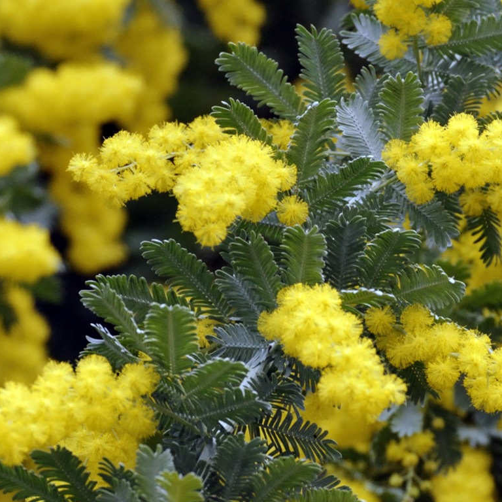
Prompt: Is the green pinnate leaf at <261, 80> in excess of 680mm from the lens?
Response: No

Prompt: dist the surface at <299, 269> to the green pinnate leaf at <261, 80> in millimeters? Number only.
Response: 74

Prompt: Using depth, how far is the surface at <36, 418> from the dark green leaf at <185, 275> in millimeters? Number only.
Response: 64

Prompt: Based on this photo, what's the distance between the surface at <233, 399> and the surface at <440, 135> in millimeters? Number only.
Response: 96

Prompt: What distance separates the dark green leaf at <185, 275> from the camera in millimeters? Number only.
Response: 389

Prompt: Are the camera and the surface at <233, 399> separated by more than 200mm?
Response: Yes

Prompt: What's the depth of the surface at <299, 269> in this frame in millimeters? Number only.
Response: 369

